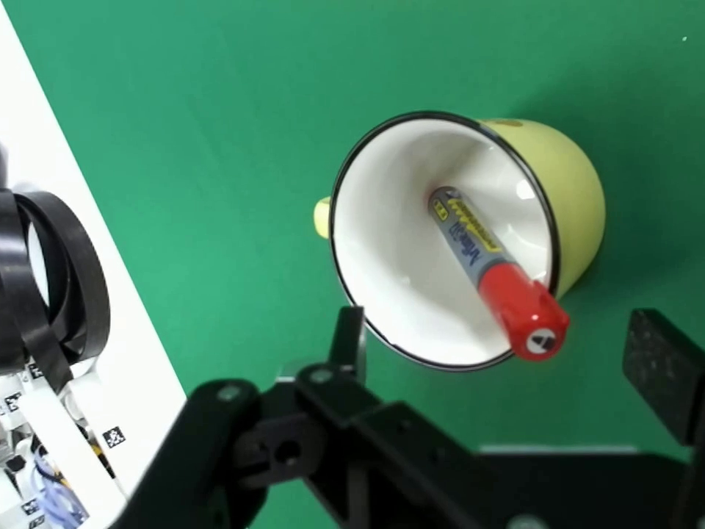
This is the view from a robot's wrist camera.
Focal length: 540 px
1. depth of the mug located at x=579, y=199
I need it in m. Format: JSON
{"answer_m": 0.198}
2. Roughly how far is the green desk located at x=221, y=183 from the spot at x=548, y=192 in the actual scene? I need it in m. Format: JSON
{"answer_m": 0.284}
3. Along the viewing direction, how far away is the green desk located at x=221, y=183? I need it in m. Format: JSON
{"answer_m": 0.401}
